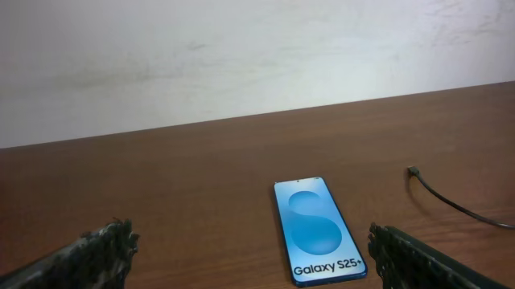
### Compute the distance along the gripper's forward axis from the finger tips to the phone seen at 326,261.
Approx. 118 millimeters.

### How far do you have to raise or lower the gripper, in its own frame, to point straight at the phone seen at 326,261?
It's 154 millimeters down.

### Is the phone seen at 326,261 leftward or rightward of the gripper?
I'd say right.

